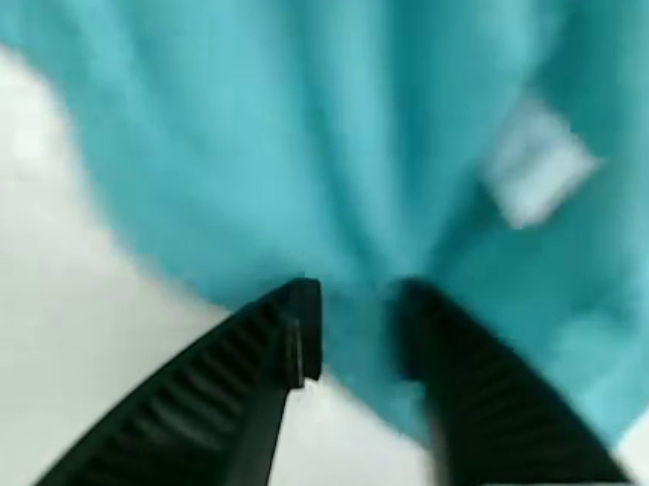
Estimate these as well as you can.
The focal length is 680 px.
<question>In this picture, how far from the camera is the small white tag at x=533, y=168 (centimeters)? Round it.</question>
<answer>The camera is 12cm from the small white tag at x=533, y=168.</answer>
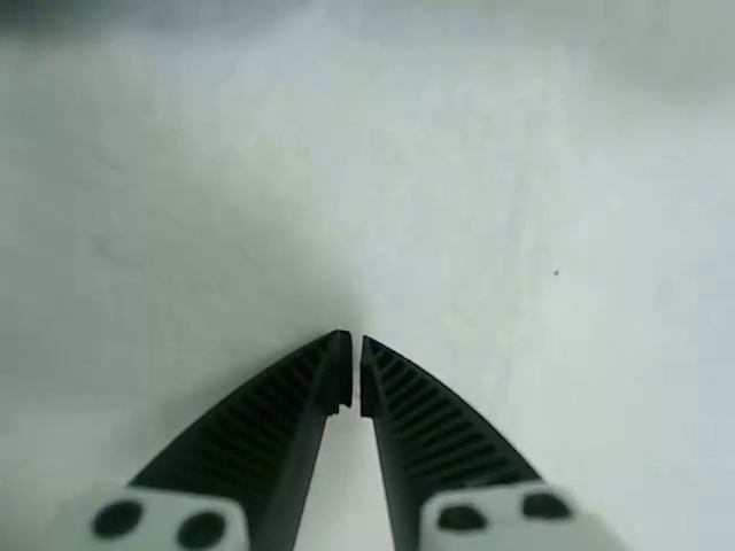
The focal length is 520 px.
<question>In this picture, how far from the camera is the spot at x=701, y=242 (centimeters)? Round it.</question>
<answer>The camera is 14cm from the spot at x=701, y=242.</answer>
